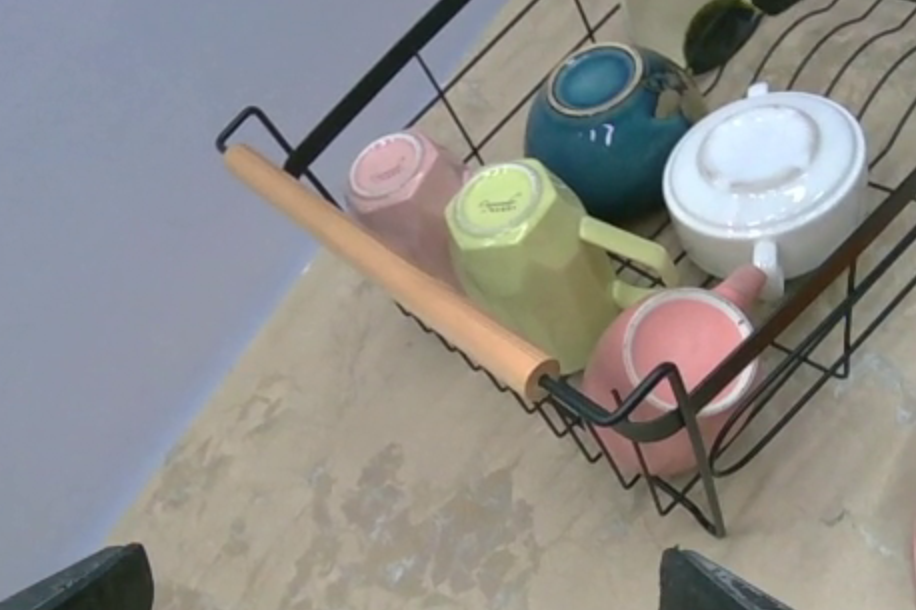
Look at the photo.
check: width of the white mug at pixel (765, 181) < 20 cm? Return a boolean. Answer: true
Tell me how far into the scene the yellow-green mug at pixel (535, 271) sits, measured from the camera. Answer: 44.5 cm
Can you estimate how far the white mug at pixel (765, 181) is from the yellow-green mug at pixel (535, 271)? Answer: 13.5 cm
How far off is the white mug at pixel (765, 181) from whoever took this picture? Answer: 45.8 cm
